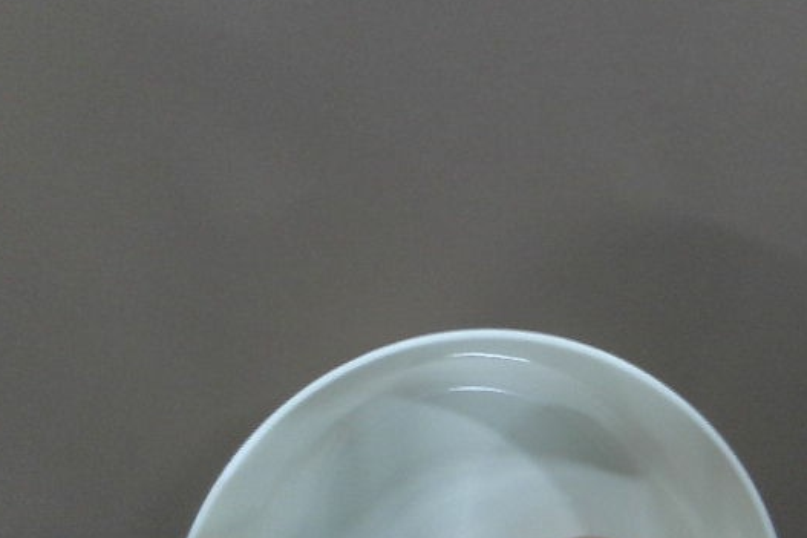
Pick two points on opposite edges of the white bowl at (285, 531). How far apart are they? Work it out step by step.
True size ≈ 11.0 cm
Edge pixels: (212, 491), (755, 491)
Size in pixels = 755 − 212 = 543 px
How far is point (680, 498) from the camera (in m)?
0.168
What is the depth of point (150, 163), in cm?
18.1
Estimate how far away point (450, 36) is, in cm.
18.7
